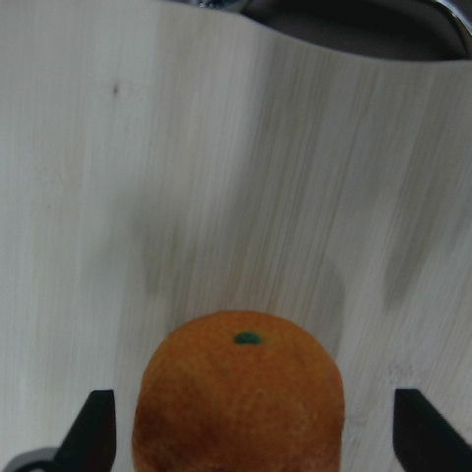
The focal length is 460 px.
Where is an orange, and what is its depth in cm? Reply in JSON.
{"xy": [242, 393], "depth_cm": 13.2}
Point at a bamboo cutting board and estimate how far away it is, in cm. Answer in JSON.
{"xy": [189, 162], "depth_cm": 16.3}
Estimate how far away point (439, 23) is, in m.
0.16
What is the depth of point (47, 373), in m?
0.19
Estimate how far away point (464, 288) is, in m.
0.19
